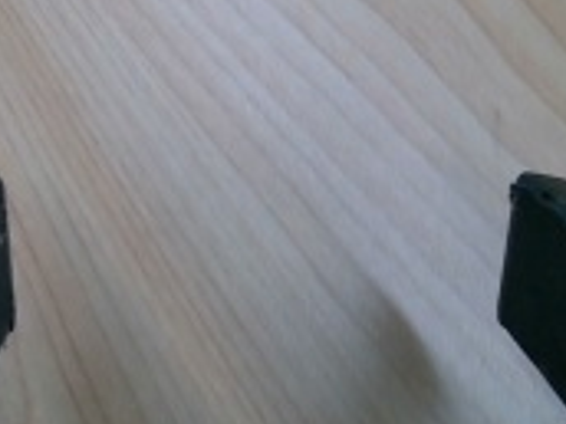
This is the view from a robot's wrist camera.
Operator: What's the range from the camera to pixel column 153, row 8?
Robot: The depth is 147 mm.
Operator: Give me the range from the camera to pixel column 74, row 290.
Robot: Around 127 mm.
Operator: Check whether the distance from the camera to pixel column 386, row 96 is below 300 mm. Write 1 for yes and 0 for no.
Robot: 1
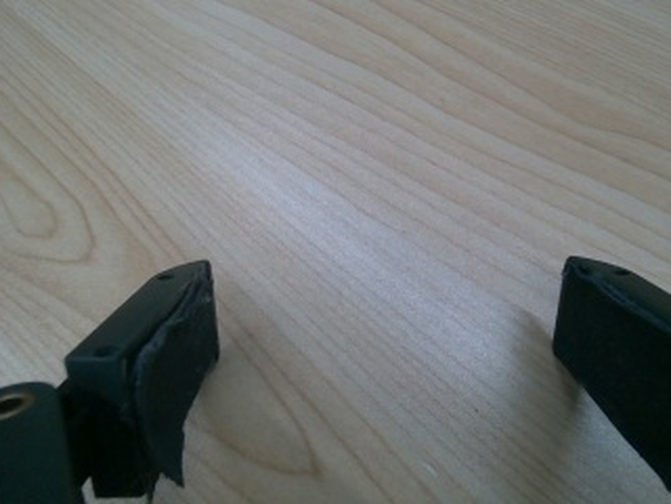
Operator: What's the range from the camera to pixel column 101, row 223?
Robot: The depth is 128 mm.
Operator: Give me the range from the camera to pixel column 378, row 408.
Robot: Around 105 mm.
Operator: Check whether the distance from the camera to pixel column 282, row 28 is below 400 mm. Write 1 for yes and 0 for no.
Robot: 1
